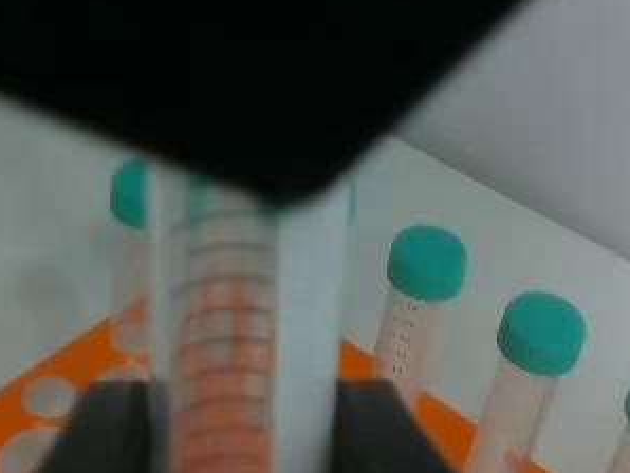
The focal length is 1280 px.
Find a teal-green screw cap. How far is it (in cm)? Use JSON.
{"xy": [540, 336], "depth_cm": 35.5}
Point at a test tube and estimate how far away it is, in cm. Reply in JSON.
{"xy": [428, 258], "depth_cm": 36.3}
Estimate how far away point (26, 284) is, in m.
0.508
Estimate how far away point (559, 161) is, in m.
0.575
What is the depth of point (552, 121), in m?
0.568
